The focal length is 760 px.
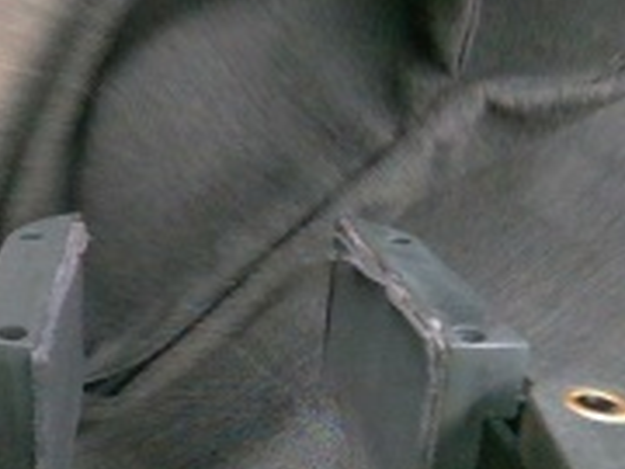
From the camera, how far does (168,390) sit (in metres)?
0.183

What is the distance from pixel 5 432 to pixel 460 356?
0.047 m

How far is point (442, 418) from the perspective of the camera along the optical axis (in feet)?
0.271

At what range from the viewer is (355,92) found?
0.173m

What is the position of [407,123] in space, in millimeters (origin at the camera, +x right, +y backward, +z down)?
(20, -179, -25)

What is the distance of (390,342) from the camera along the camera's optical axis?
9.4 cm

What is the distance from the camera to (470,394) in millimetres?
82

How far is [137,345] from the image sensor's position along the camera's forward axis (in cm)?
18.2

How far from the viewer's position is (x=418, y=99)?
0.589ft

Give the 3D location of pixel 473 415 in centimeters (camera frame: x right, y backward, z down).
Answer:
(1.6, -8.3, 1.9)

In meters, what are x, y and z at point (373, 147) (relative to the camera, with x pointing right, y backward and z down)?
(0.013, -0.176, -0.019)

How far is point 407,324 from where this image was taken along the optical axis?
0.089 meters

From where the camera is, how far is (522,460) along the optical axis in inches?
2.96
